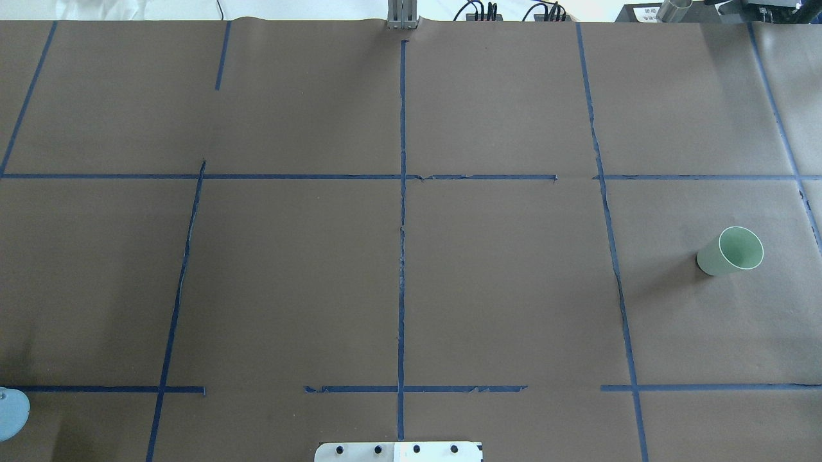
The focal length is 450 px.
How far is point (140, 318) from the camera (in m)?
0.79
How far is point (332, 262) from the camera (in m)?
0.83
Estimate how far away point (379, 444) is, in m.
0.71
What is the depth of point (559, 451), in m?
0.73
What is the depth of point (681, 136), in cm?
93.5
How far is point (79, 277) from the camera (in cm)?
82.0
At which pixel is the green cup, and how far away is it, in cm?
(737, 247), 80.7 cm
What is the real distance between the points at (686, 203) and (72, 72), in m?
1.32
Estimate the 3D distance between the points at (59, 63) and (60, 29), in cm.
10.6
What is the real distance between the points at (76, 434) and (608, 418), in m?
0.87
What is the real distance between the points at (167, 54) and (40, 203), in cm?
40.3
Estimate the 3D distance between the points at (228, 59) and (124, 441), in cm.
76.5
